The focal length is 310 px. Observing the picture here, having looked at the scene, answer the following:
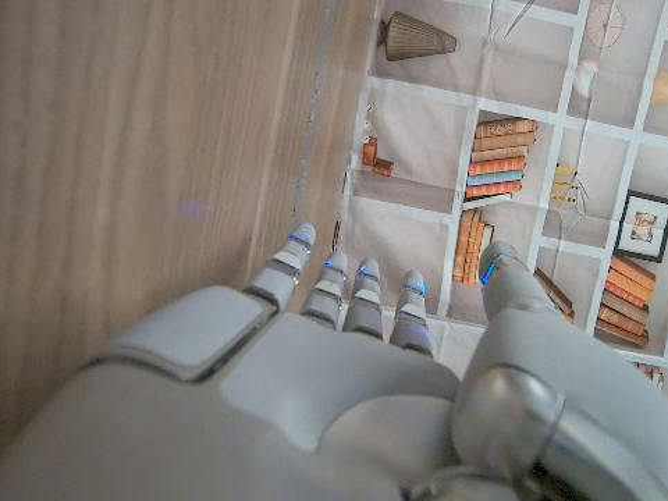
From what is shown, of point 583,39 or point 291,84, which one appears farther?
point 583,39

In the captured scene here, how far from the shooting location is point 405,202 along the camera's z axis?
0.555 meters

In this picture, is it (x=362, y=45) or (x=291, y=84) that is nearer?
(x=291, y=84)

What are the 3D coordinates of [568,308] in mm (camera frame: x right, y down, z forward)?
(452, 102, 528)

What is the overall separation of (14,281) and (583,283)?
0.702 m

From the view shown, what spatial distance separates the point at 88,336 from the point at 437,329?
0.547m

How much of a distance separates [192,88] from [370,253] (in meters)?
0.457

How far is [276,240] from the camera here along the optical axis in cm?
27.1

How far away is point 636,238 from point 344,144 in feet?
1.839

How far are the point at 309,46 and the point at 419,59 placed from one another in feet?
1.149

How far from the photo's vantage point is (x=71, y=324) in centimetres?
10.8

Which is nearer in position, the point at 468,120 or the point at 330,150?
the point at 330,150

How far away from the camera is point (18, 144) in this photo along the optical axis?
86 mm

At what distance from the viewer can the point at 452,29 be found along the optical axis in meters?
0.515

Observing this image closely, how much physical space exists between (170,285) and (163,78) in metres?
0.077

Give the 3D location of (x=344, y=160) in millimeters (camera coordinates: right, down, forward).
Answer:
(22, -137, 522)

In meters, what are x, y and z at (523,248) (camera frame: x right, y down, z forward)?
(0.357, -0.004, 0.530)

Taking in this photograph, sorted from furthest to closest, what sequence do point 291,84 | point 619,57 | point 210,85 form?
point 619,57 → point 291,84 → point 210,85

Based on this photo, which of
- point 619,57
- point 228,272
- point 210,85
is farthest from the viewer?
point 619,57

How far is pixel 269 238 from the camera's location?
0.256 m

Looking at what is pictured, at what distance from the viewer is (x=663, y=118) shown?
1.536 ft

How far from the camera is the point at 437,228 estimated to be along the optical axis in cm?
55.1

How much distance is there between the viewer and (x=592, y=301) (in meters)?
0.520
